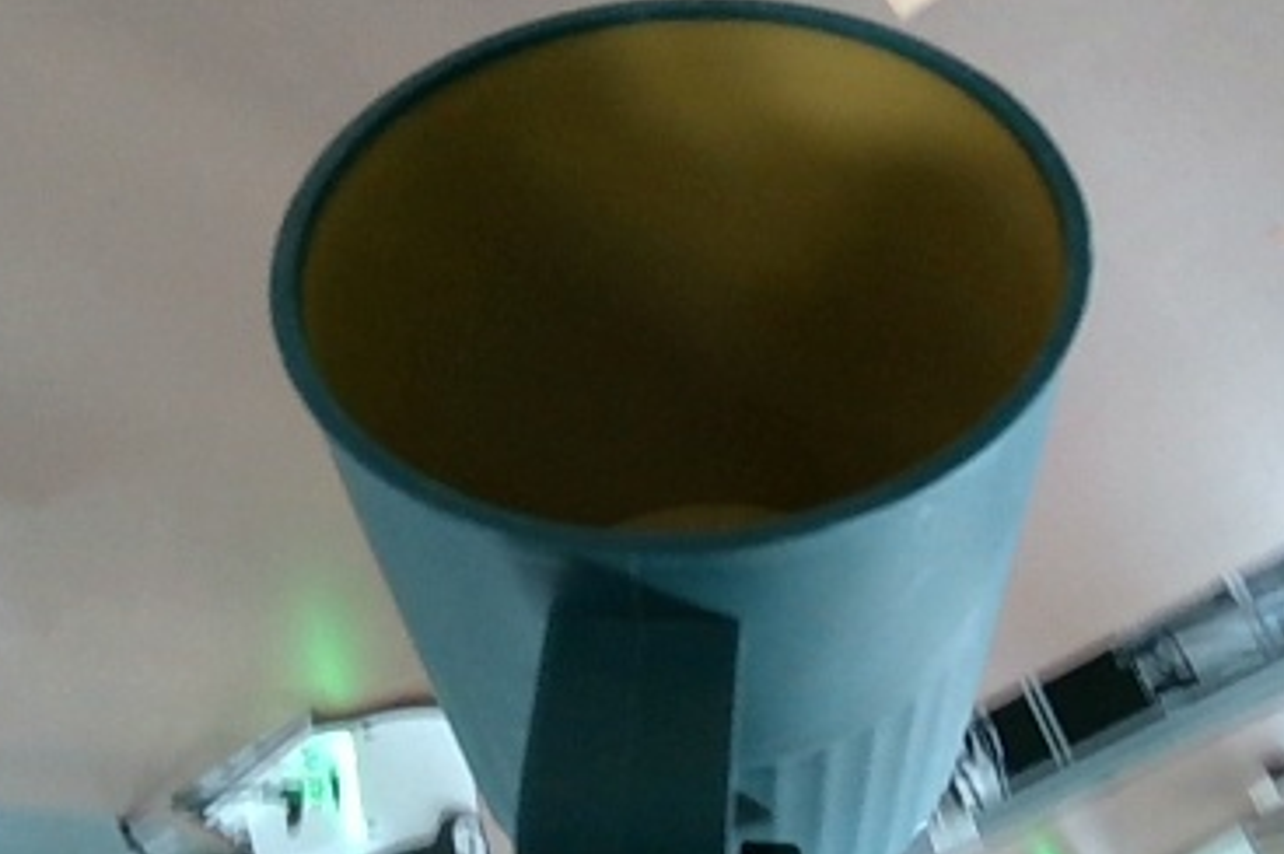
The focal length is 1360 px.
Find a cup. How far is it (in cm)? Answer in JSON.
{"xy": [683, 442], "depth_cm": 21.3}
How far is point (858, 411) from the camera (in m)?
0.200
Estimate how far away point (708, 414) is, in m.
0.210
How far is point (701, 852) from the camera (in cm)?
11.3
